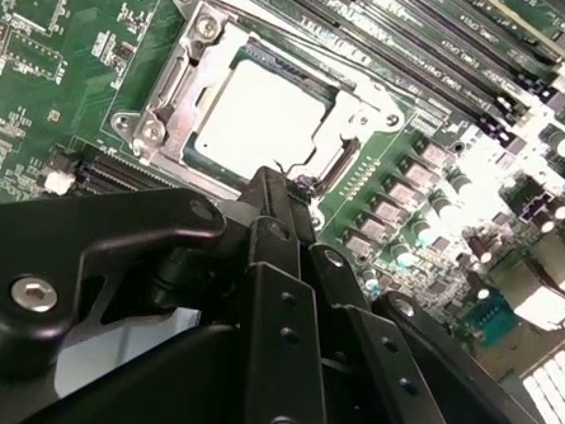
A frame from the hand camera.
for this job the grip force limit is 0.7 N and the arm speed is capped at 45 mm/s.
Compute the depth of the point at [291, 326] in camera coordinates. 8.6 cm.
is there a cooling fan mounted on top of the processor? no, nothing is mounted on top of it.
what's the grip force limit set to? the grip force limit is 0.7 N.
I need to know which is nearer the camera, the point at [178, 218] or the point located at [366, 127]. The point at [178, 218].
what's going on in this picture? a black robot gripper is reaching over a green computer motherboard with a cpu sitting in its metal socket frame.
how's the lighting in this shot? it's bright and harsh, with the top of the processor and parts of the right side washed out.
